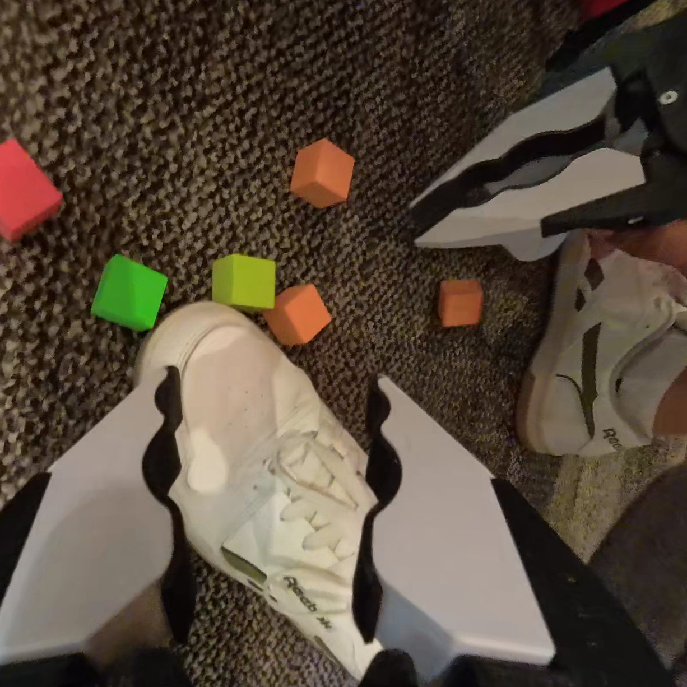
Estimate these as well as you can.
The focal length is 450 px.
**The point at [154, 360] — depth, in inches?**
about 7.8 inches

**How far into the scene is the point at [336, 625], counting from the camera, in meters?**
about 0.208 meters

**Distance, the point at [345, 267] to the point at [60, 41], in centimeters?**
about 18.8 centimeters

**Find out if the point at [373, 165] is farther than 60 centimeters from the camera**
no

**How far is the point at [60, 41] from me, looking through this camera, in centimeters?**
about 21.2 centimeters

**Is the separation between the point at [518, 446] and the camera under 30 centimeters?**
no

